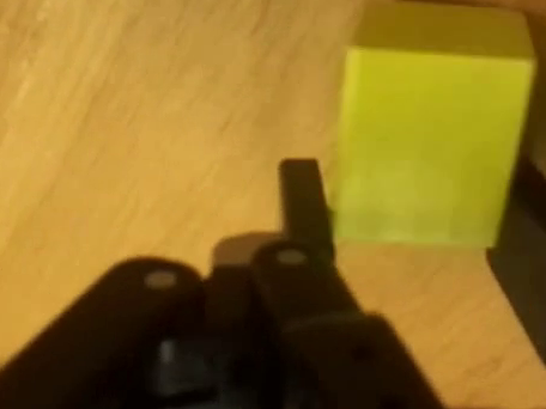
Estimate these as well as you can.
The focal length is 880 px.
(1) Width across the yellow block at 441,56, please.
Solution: 0.028 metres.
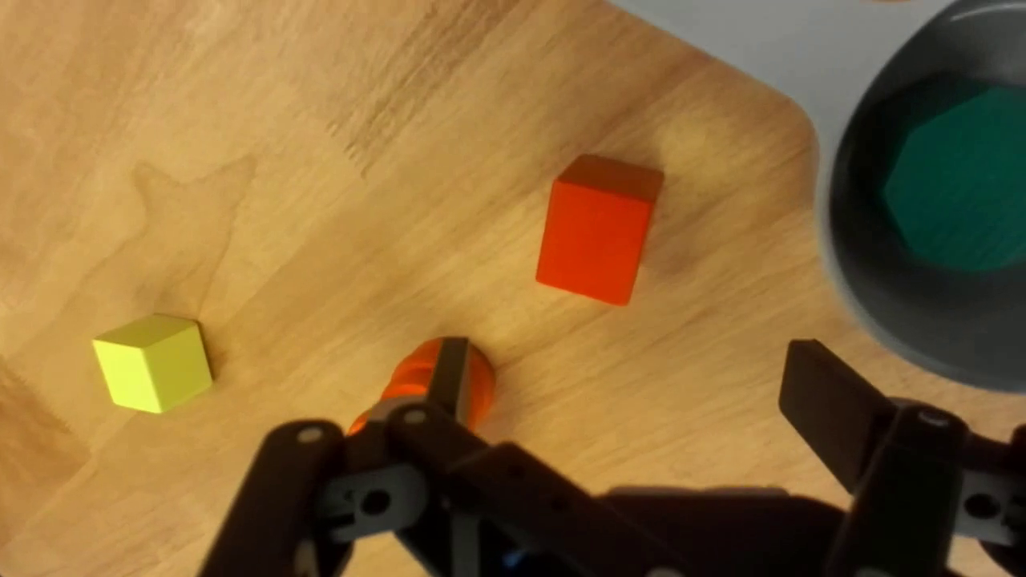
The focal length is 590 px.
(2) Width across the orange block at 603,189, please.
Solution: 0.028 metres.
